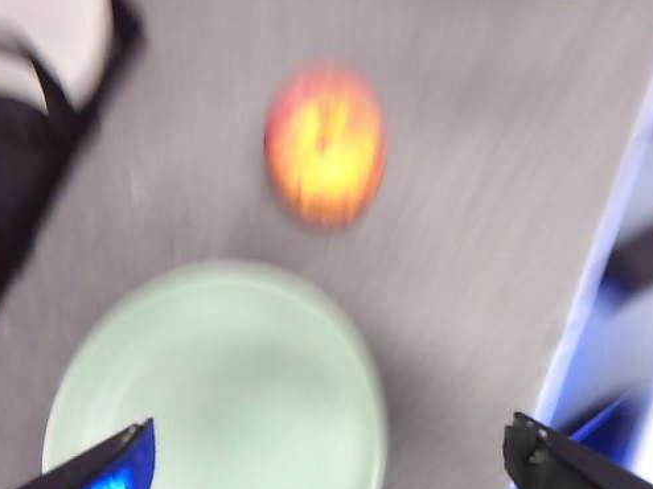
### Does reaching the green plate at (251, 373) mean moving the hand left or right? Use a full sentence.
In the photo, the green plate at (251, 373) is found to the left of the gripper.

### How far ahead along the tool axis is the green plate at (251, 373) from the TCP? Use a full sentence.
The axial distance from the jaws to the green plate at (251, 373) is 0.215 m.

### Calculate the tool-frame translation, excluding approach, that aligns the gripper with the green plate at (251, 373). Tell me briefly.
You'd move 0.050 m left and 0.090 m down.

